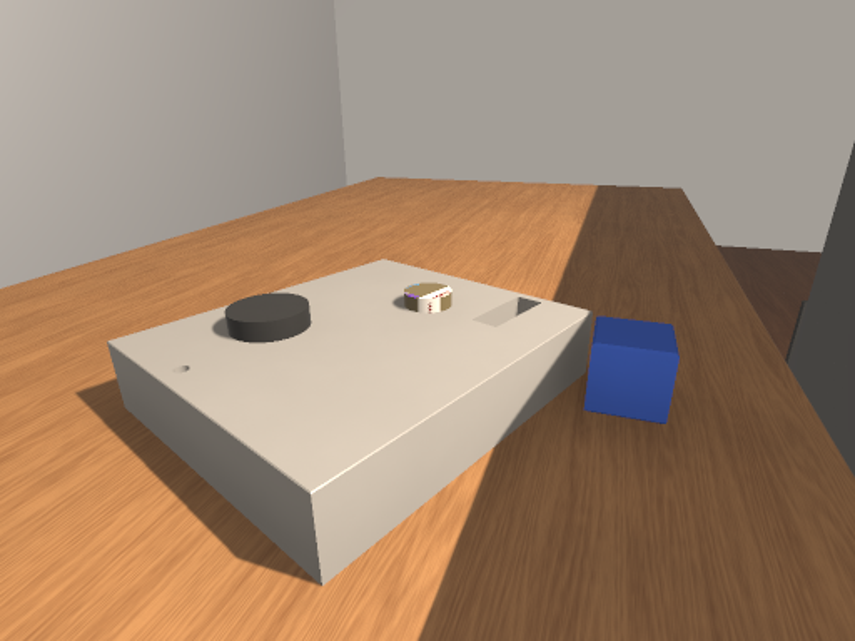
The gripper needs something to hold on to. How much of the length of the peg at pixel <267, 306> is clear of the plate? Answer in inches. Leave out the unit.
0.5

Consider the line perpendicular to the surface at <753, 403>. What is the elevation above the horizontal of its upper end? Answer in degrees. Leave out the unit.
90

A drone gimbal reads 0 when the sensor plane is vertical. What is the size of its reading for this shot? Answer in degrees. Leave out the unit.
23

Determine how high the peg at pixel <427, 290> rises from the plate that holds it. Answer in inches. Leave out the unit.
0.4

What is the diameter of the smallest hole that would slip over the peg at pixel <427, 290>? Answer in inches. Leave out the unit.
1.2

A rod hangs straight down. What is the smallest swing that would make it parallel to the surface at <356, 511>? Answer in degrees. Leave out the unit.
0

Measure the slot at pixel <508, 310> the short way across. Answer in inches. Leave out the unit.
0.7

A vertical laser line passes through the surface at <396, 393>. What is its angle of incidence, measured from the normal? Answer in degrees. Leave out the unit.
0

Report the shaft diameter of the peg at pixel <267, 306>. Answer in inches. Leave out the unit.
1.8

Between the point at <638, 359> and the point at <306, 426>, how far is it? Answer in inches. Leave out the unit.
6.6

